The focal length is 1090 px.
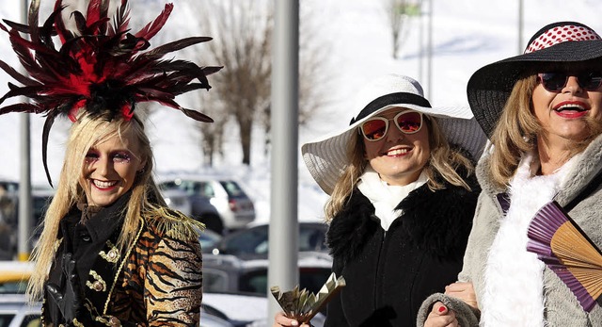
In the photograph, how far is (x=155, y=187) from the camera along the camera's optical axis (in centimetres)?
371

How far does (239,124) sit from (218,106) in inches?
47.0

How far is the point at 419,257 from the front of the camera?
3848 millimetres

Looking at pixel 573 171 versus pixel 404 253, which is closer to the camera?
pixel 573 171

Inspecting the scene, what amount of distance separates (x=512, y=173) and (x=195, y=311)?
1.07 meters

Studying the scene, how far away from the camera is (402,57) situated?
59.1 meters

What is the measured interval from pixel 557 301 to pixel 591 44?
0.73 metres

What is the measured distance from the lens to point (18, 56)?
12.3 ft

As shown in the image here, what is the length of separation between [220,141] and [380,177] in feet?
129

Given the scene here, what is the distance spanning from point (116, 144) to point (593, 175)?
1537 millimetres

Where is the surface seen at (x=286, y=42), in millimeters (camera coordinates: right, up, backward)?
(-76, 631, -5730)

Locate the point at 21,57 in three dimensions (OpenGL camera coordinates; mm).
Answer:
(-967, 367, -3779)

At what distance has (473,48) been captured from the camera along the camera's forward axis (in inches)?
2383

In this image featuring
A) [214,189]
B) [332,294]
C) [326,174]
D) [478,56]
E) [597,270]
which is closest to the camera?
[597,270]

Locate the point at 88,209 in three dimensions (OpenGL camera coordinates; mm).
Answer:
(-714, -155, -3682)

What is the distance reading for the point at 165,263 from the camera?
11.2ft

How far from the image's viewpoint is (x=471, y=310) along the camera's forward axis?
3285 mm

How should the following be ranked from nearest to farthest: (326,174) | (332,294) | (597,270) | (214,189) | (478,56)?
(597,270) < (332,294) < (326,174) < (214,189) < (478,56)

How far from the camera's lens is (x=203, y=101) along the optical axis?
42.6 metres

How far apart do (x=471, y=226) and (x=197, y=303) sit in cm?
103

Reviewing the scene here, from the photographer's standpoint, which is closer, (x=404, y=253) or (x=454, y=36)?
(x=404, y=253)

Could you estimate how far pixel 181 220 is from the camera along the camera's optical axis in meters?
3.51

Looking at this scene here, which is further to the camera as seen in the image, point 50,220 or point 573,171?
point 50,220
